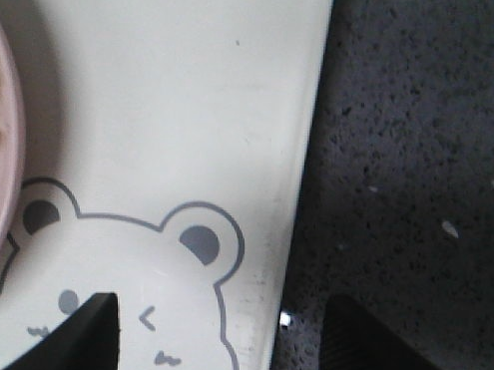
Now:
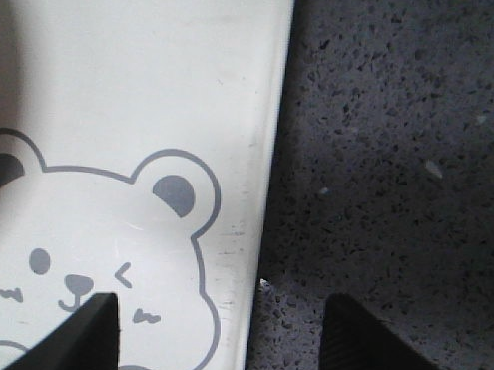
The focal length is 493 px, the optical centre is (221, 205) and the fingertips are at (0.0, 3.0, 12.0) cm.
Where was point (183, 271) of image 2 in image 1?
[205, 317]
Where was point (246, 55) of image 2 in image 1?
[273, 119]
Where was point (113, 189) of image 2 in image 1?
[142, 237]
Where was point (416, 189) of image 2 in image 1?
[433, 248]
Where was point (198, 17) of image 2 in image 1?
[230, 84]
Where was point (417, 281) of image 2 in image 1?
[433, 335]
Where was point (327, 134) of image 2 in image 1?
[348, 192]
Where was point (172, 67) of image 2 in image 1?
[203, 127]
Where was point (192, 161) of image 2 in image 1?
[218, 213]
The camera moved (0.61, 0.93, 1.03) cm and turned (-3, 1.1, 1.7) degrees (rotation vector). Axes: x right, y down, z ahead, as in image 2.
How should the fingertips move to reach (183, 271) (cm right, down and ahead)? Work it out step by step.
In image 1: (205, 317)
Lens distortion: small
With the camera's turn undone = (205, 317) rotated by (3, -1.1, -1.7) degrees = (199, 291)
Shift in y = 291 - 271 = 20 px
Pixels from centre = 291 - 205 = 86 px
Depth = (focal length × move down - pixels from centre × move ahead) / shift = (493 × 0.93 - 86 × 1.03) / 20 = (458.49 - 88.58) / 20 = 369.91 / 20 = 18.5 cm
Right of the camera = (x - centre x) × depth / focal length = (183 - 221) × 18.5 / 493 = -1.4 cm
Down from the camera = (y - centre y) × depth / focal length = (271 - 205) × 18.5 / 493 = 2.5 cm
From the fingertips = (right, down, depth) - fingertips = (-1.4, 2.5, 18.5) - (0.0, 3.0, 12.0) = (-1.4, -0.5, 6.5) cm
Is that point where the fingertips would close? no
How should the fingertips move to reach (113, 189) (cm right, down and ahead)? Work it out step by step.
In image 1: (142, 237)
Lens distortion: small
With the camera's turn undone = (142, 237) rotated by (3, -1.1, -1.7) degrees = (133, 214)
Shift in y = 214 - 189 = 25 px
Pixels from centre = 214 - 205 = 9 px
Depth = (focal length × move down - pixels from centre × move ahead) / shift = (493 × 0.93 - 9 × 1.03) / 25 = (458.49 - 9.27) / 25 = 449.22 / 25 = 18.0 cm
Right of the camera = (x - centre x) × depth / focal length = (113 - 221) × 18.0 / 493 = -3.9 cm
Down from the camera = (y - centre y) × depth / focal length = (189 - 205) × 18.0 / 493 = -0.6 cm
From the fingertips = (right, down, depth) - fingertips = (-3.9, -0.6, 18.0) - (0.0, 3.0, 12.0) = (-3.9, -3.6, 6.0) cm
Is that point where the fingertips would close? no
